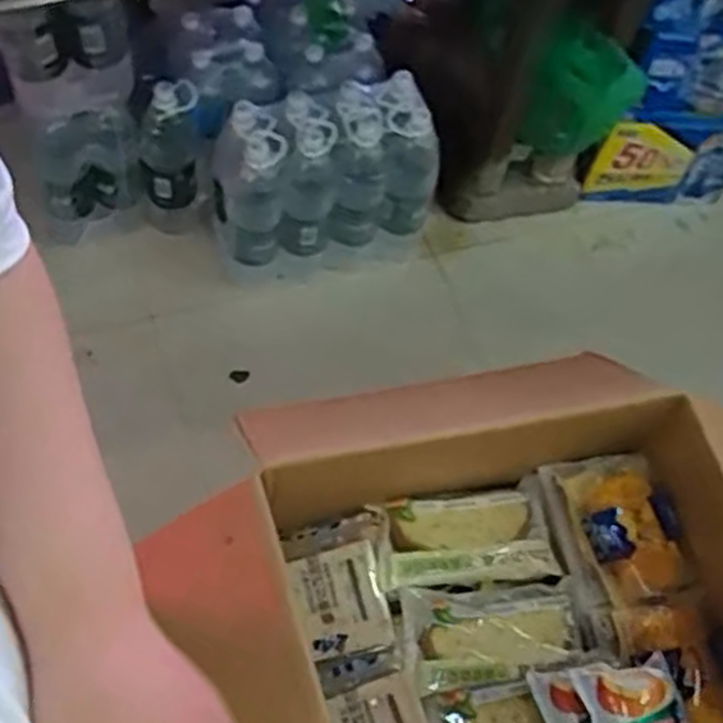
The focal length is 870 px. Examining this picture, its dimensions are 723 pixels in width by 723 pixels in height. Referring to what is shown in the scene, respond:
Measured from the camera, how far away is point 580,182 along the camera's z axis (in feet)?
6.660

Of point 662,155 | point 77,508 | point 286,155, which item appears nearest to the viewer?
point 77,508

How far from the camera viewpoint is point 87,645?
1.212 feet

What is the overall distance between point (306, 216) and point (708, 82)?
0.783m

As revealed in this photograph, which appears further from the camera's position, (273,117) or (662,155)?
(662,155)

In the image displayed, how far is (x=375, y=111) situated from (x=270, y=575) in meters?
1.170

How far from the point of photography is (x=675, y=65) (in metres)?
1.793

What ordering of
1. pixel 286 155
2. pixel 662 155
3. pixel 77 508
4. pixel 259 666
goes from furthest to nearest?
pixel 662 155, pixel 286 155, pixel 259 666, pixel 77 508

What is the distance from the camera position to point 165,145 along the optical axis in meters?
1.744

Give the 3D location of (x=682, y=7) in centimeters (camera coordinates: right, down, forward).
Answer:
(53.2, -58.4, 167.7)

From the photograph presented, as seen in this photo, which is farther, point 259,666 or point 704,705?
point 704,705

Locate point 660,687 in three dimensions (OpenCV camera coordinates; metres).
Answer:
(0.257, 0.283, 0.749)

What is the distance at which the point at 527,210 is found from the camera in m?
2.108

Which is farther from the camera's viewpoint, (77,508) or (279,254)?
(279,254)

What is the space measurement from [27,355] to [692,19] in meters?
1.570

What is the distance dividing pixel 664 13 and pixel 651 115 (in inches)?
8.98

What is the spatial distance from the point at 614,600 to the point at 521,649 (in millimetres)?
98

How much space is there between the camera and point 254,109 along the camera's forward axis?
64.72 inches

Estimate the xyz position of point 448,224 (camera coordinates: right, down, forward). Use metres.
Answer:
(0.180, -0.285, 1.998)

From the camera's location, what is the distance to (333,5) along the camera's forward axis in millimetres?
1728

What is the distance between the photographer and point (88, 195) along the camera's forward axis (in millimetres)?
1745

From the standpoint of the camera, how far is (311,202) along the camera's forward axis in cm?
172.9

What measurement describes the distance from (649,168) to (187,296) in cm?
99.3
